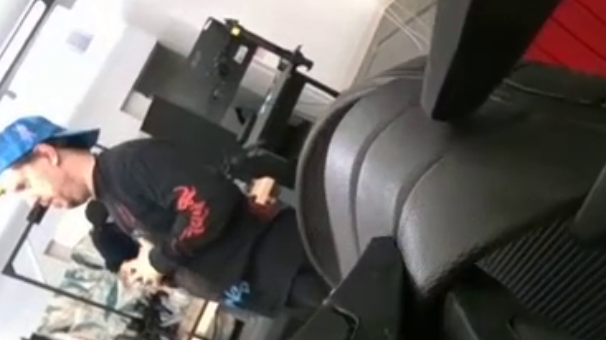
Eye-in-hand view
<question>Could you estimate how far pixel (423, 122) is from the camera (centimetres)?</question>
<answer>13.2 cm.</answer>
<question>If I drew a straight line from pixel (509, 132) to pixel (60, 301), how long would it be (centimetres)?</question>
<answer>408.6 cm.</answer>
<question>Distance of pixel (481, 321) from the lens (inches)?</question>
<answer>2.6 in.</answer>
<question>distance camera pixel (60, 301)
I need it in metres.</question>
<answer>3.744 m.</answer>
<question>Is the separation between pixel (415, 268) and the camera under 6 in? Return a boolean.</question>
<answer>True</answer>
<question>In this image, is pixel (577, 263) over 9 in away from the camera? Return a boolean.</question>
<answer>False</answer>
